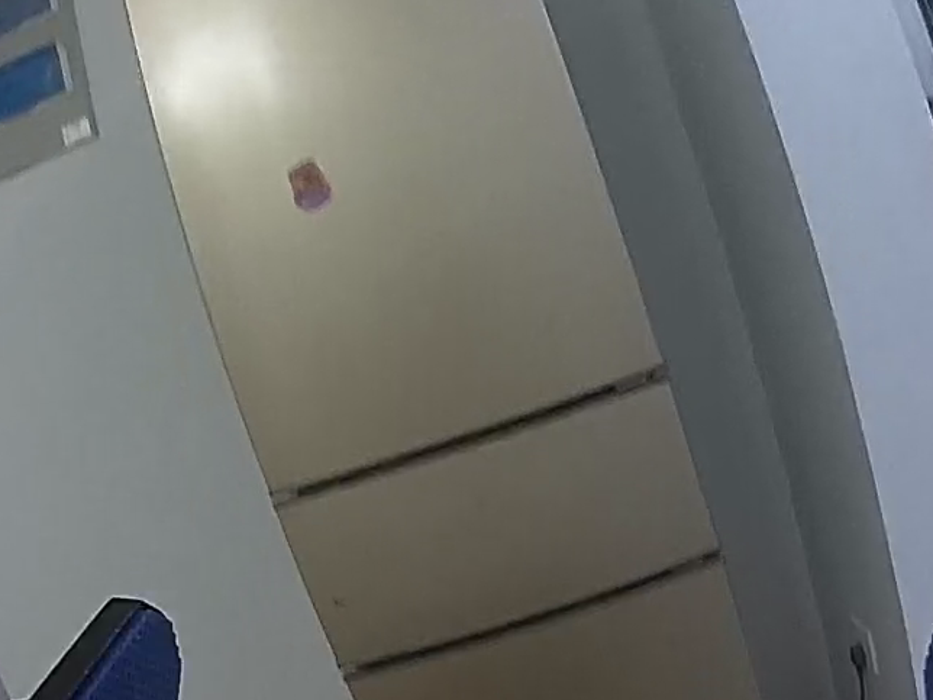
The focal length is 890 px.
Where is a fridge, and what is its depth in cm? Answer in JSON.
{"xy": [441, 354], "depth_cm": 105.6}
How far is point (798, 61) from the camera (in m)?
1.130
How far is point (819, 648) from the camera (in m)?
1.660
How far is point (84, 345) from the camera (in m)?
1.526
